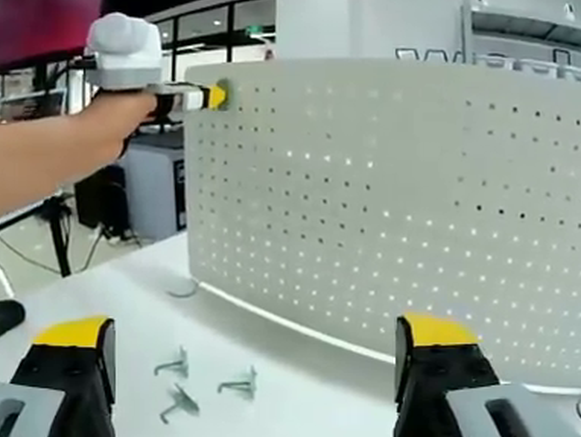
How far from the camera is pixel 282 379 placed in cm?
36.8

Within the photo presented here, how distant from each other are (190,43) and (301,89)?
4.477 metres

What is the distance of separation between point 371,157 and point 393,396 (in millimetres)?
289

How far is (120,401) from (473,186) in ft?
1.473

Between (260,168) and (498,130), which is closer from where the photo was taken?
(498,130)

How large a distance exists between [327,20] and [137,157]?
6.291 feet

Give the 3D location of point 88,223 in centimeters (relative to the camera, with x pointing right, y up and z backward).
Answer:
(-173.9, -9.3, -241.3)

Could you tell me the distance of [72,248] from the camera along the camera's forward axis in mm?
2088

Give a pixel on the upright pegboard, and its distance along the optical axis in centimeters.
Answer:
[434, 206], 32.1 centimeters

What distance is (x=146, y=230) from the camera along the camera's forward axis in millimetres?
2397

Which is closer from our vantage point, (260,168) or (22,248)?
(260,168)

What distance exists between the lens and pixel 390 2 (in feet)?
7.292

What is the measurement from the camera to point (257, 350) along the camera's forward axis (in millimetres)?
415

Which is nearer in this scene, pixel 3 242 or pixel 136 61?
pixel 136 61

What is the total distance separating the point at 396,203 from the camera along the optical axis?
13.45 inches

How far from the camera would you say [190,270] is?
556mm

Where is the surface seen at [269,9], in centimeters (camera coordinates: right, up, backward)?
(-19.3, 245.5, -323.2)

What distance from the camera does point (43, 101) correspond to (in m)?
0.574
